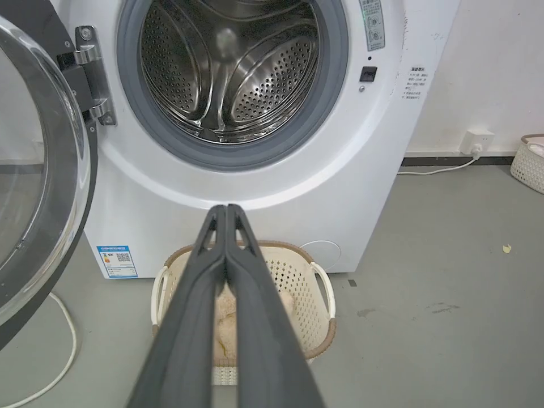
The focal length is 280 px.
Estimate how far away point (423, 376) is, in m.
0.505
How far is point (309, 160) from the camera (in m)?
0.495
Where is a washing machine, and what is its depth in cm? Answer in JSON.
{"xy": [164, 136], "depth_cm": 46.1}
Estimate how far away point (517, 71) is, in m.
0.896
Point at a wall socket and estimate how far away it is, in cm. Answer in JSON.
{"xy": [478, 137], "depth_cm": 100.9}
